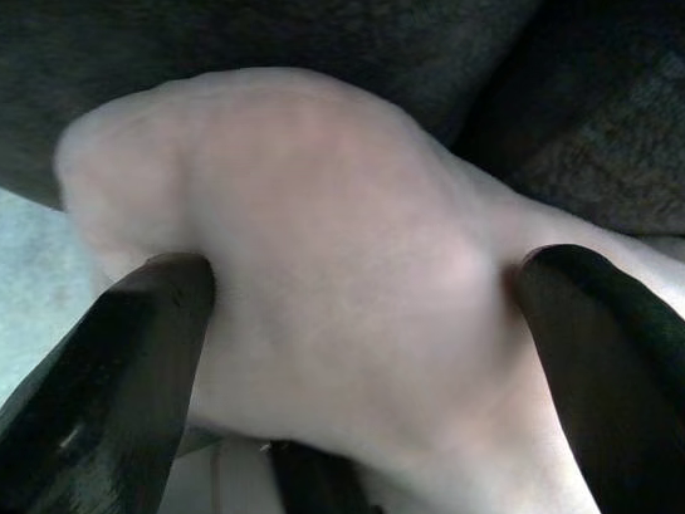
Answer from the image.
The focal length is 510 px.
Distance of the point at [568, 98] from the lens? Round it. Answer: 0.11 m
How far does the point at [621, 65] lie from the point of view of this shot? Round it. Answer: 0.10 m
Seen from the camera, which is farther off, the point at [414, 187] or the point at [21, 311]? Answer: the point at [21, 311]
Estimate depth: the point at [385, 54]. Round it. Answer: 0.09 m
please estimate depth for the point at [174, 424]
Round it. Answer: 0.08 m
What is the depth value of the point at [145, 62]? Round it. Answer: 0.09 m
